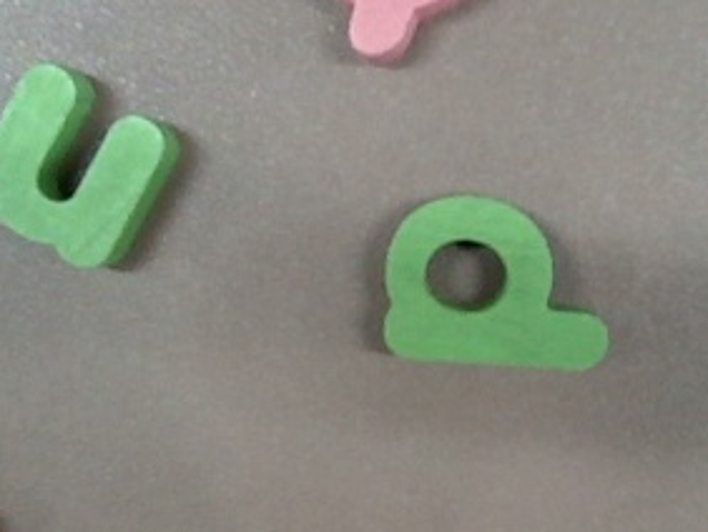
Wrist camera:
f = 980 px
depth to the spot at (576, 525) (mm)	148
estimated 3D distance, the spot at (400, 114) to the spot at (664, 355) (mm)	54
depth of the spot at (31, 207) (mm)	145
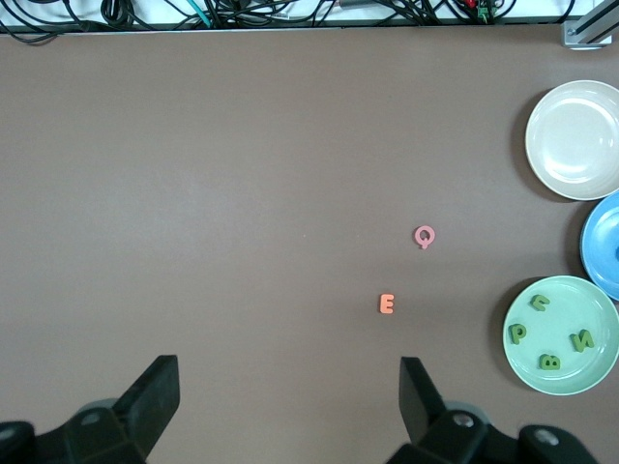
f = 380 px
depth to the spot at (11, 164) (mm)	623
estimated 3D distance, the spot at (475, 289) to the spot at (375, 152) (mm)	289
depth of the spot at (375, 152) (mm)	634
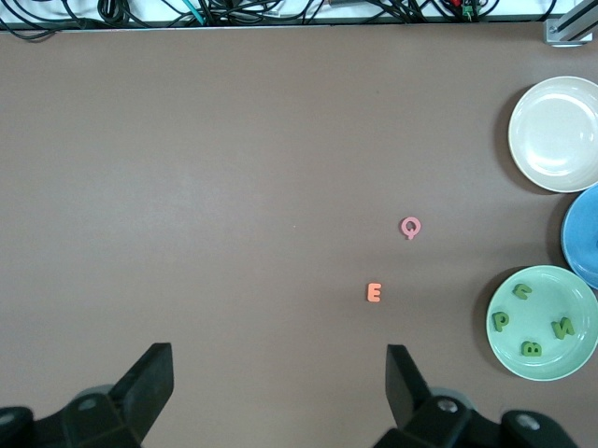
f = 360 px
depth to the spot at (349, 226) (mm)	633
estimated 3D distance, the spot at (349, 226) to the spot at (536, 73) (mm)	431
depth of the spot at (336, 178) (mm)	632
